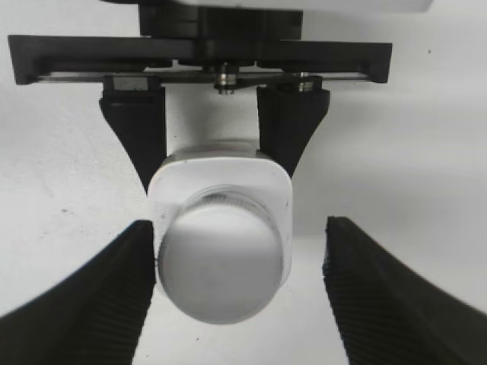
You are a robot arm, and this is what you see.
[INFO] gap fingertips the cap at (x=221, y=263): 1.1 centimetres.
